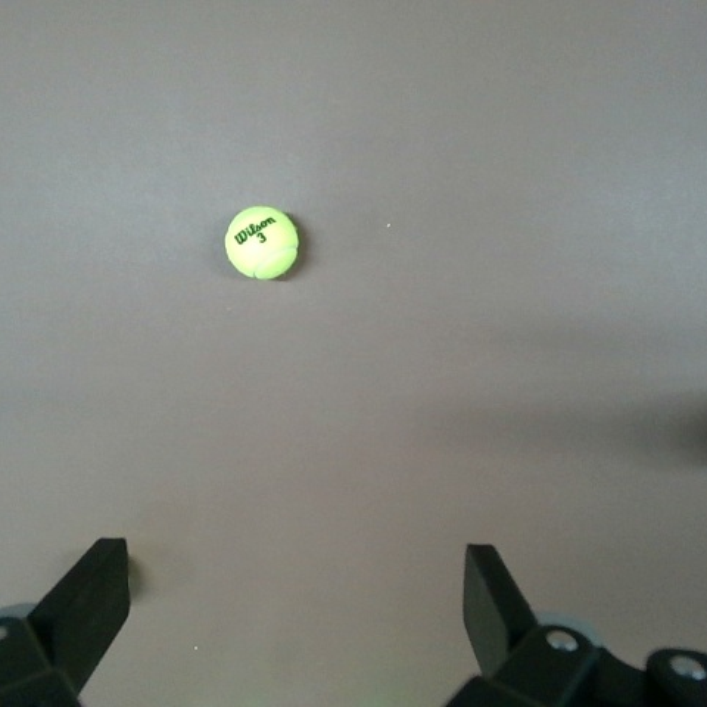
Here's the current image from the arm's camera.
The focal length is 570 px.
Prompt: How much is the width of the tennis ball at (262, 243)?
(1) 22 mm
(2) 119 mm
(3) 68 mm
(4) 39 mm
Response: 3

